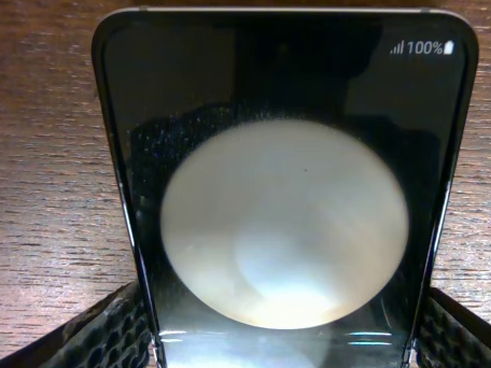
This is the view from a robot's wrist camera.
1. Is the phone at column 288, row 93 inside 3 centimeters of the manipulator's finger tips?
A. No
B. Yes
A. No
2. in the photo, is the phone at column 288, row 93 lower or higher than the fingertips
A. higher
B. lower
A. higher
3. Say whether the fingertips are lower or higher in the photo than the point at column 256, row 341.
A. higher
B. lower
A. higher
